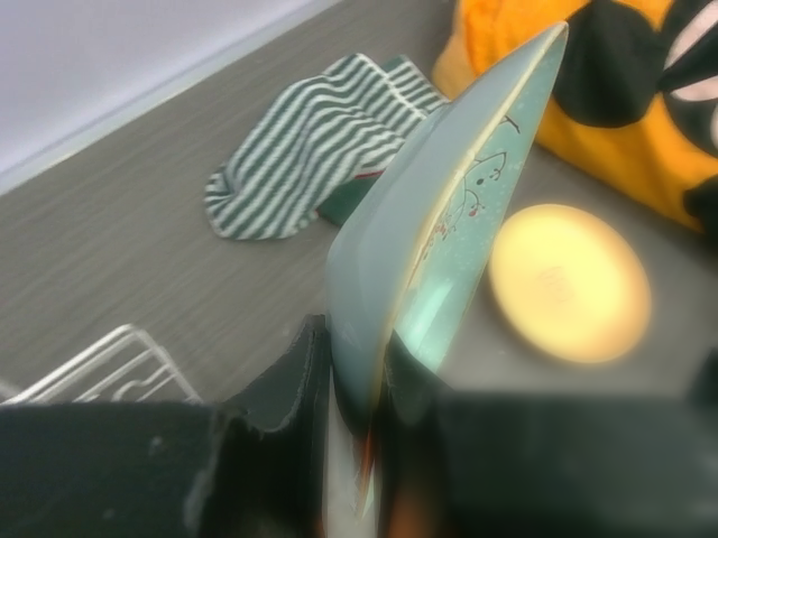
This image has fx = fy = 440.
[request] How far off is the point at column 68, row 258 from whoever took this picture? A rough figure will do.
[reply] 46cm
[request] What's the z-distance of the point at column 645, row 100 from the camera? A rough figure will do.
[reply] 51cm
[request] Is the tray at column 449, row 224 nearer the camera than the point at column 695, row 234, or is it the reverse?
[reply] The tray at column 449, row 224
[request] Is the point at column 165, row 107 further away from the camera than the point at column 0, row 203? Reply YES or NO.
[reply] YES
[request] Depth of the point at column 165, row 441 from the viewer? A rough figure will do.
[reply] 3cm
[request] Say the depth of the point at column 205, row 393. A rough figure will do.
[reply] 43cm
